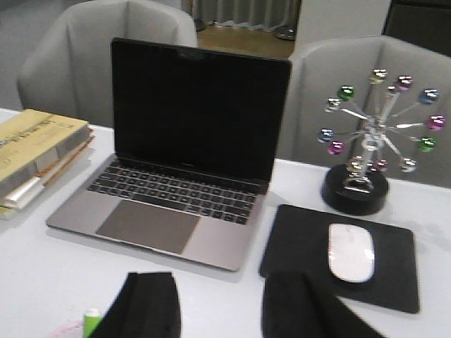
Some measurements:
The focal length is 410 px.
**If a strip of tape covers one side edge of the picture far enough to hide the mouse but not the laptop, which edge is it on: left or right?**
right

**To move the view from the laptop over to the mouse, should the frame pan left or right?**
right

